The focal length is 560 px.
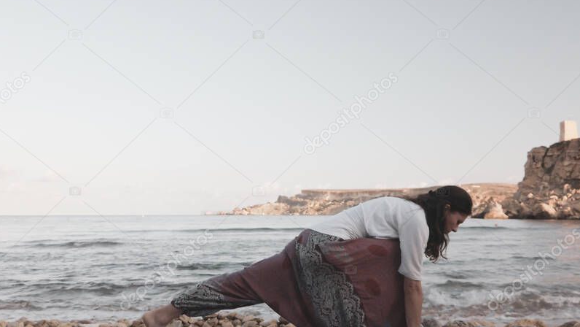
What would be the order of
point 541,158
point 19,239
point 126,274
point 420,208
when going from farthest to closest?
point 541,158 > point 19,239 > point 126,274 > point 420,208

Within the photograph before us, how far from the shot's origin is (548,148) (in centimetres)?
4898

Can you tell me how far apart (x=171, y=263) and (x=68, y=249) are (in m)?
5.66

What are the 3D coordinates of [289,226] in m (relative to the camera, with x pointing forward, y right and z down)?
(31.63, -0.01, 3.58)

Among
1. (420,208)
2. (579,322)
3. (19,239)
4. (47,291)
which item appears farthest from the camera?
(19,239)

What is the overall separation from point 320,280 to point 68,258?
39.2 ft

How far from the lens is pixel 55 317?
6806 mm

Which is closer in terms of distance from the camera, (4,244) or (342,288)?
(342,288)

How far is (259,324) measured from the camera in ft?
19.1

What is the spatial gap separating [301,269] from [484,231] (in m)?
24.6

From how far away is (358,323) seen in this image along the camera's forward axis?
3638 mm

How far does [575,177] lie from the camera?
46.2m

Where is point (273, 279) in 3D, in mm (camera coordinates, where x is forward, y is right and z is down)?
(3777, -109, 780)

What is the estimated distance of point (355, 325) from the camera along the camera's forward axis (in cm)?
364

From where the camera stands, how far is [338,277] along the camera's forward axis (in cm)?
362

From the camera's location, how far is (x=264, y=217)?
5233cm

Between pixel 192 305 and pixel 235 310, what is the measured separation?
11.0 feet

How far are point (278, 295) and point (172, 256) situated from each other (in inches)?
443

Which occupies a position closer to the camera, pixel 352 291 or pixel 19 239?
pixel 352 291

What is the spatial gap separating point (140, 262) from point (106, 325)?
304 inches

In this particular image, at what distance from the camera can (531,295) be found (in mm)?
7486

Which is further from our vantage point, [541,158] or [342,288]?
[541,158]

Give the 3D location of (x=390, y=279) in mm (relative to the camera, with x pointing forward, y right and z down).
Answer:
(3602, 656, 755)
